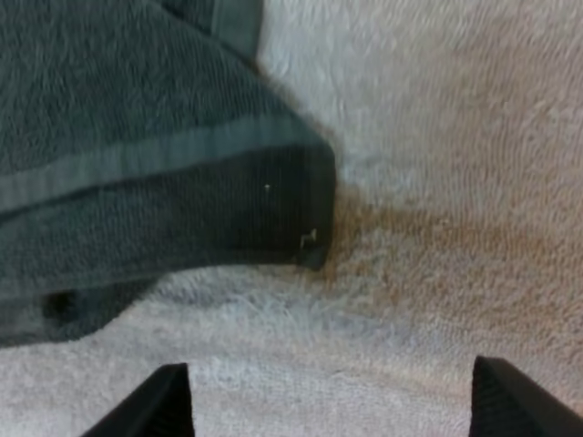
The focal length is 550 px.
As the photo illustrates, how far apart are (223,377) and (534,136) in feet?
0.588

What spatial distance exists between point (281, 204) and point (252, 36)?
7.3 centimetres

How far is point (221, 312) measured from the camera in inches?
10.47

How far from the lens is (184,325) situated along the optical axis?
268 mm

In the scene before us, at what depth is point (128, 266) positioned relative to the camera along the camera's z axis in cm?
17.1

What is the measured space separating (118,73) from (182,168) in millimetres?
36

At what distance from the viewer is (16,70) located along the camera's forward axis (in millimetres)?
174

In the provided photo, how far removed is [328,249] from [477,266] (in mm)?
67

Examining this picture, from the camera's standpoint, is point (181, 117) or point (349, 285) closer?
point (181, 117)

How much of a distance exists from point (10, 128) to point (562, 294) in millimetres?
228

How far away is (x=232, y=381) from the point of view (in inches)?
10.58

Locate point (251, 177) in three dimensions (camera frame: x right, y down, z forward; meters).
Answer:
(-0.019, -0.021, 0.232)

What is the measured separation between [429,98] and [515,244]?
74mm

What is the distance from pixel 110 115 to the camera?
174 millimetres

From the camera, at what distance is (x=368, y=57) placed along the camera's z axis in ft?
0.783

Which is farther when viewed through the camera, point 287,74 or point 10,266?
point 287,74

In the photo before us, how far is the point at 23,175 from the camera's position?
0.573 feet

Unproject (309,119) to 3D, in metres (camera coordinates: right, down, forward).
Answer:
(0.005, -0.047, 0.245)

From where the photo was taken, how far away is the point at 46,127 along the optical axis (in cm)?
17.5

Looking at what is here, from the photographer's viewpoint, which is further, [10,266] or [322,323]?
[322,323]

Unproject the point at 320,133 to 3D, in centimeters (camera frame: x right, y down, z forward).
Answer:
(1.0, -4.1, 24.5)
